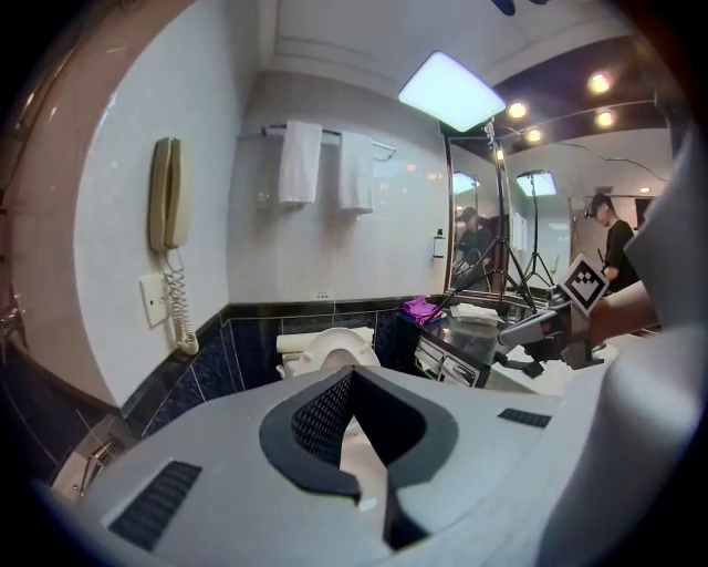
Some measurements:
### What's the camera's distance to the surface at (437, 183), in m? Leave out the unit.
0.854

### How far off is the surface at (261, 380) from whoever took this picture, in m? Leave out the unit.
0.700

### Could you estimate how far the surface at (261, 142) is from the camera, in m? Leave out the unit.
0.540

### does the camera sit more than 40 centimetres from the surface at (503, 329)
yes

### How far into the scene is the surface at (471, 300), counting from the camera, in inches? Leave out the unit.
34.7

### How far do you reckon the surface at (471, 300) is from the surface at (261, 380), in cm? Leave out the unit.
124.4

